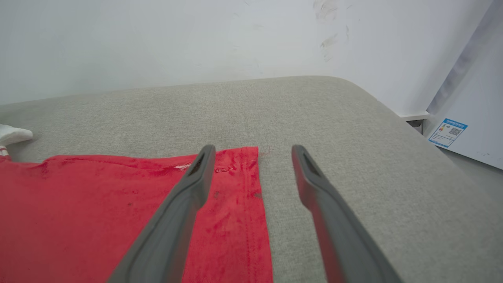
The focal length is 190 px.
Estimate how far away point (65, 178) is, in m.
0.19
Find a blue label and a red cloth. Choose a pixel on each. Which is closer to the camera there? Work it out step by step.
Blue label: at (448, 133), depth ≈ 67.8 cm
Red cloth: at (98, 204), depth ≈ 17.1 cm
Depths: 17.1 < 67.8
Closer: red cloth
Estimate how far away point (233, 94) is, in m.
0.34
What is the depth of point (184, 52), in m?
0.51
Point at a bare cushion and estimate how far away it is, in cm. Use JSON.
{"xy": [354, 117], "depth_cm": 28.5}
